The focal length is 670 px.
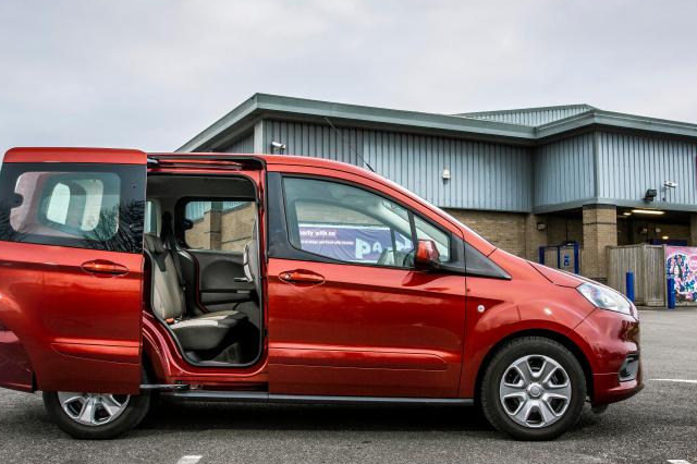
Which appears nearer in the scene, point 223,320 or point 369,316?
point 369,316

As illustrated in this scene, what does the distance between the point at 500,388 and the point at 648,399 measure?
7.47ft

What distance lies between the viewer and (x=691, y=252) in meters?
22.0

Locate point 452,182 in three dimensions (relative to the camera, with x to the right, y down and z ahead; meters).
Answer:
(3.64, -1.73, 23.54)

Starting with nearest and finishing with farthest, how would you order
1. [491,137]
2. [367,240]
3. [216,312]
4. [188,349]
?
[367,240] < [188,349] < [216,312] < [491,137]

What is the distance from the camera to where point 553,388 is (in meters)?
4.39

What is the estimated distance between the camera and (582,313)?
4.43 meters

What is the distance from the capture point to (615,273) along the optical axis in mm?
21948

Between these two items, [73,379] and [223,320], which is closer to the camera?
[73,379]

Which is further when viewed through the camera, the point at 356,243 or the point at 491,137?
the point at 491,137

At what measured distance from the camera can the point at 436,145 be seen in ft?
77.2

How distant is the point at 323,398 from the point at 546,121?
3371 cm

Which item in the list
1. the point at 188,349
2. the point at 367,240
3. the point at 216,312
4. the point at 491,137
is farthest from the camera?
the point at 491,137

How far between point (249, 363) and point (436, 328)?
1.46 metres

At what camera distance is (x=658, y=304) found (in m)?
21.4

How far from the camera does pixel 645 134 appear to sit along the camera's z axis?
77.2 ft

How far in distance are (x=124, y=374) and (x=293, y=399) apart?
110cm

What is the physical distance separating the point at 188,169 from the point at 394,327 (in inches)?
70.2

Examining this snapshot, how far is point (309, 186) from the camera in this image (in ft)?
15.4

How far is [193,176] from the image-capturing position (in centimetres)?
476

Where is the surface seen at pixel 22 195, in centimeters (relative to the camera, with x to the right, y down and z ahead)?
(-218, -24, 453)

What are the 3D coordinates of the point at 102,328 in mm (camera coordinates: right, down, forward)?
(-1589, 624, 4386)

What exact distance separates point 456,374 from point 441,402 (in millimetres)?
213
